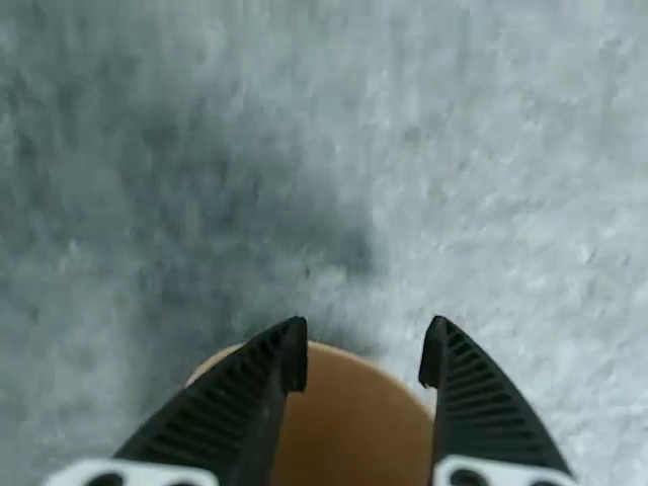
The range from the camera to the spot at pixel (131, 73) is 13.0 centimetres.
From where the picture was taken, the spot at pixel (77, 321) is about 14.7 centimetres away.
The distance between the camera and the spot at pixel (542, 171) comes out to 13.8 centimetres.
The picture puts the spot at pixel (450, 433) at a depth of 8.5 centimetres.
